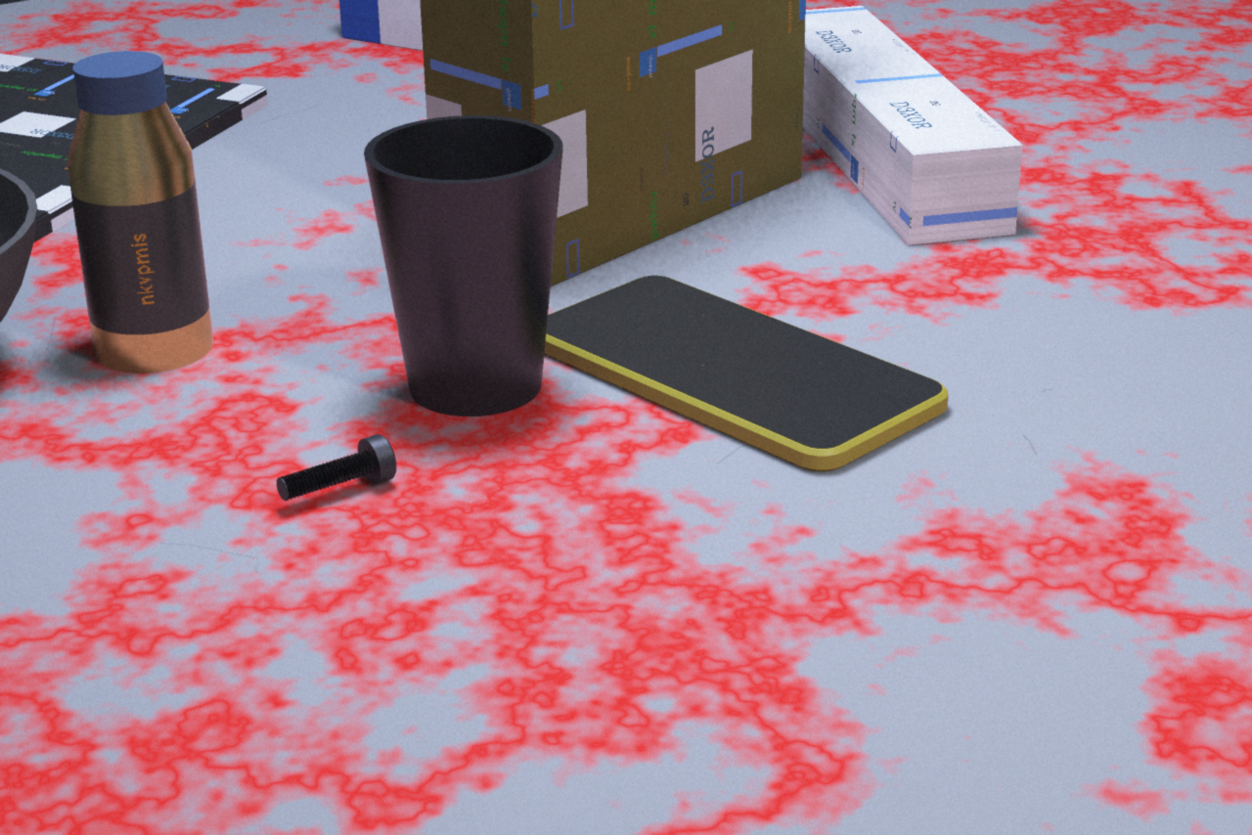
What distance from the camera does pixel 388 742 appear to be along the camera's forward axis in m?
0.544

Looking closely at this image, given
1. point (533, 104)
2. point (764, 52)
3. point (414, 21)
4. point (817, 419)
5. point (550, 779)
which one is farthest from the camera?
point (414, 21)

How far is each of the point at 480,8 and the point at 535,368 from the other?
14.6cm

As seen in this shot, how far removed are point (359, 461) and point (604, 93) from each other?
206mm

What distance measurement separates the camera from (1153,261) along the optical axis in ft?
2.691

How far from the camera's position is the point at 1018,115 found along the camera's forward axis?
0.976 meters

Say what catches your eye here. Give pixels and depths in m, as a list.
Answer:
- box [906, 133]: 0.839 m
- bolt [343, 469]: 0.657 m

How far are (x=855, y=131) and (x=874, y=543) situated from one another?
303mm

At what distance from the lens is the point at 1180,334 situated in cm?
76.0

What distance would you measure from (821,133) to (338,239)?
8.95 inches

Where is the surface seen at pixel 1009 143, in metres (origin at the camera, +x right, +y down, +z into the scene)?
(0.152, -0.108, 0.827)

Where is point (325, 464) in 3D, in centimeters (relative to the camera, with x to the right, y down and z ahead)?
(-9.4, 1.5, 65.6)

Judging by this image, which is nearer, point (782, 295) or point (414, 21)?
point (782, 295)

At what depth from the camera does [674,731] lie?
547 millimetres

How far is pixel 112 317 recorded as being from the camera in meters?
0.734

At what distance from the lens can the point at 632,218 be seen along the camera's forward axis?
828mm

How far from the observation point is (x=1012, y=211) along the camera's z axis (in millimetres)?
840

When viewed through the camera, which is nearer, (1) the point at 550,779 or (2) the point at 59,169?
(1) the point at 550,779
